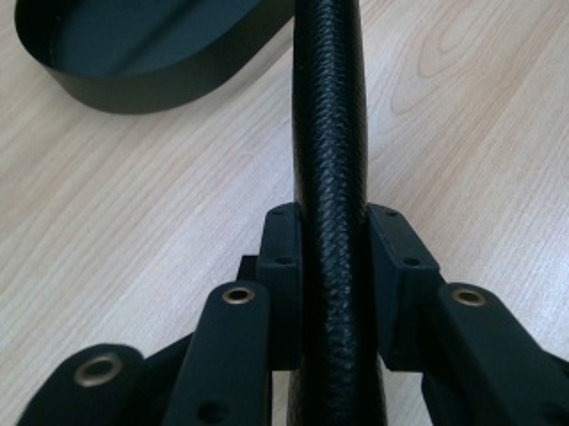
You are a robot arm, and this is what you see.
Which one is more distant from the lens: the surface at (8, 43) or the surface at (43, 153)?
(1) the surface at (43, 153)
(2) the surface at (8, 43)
(2) the surface at (8, 43)

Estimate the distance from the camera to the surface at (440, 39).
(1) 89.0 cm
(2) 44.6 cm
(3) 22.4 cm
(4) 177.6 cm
(3) 22.4 cm

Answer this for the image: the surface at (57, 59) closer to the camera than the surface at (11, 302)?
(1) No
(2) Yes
(1) No

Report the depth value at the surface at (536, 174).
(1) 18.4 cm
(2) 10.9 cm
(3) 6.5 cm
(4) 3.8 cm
(1) 18.4 cm

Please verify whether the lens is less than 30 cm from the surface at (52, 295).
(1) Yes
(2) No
(1) Yes

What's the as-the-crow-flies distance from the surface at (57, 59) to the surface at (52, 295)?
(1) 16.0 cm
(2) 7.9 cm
(1) 16.0 cm

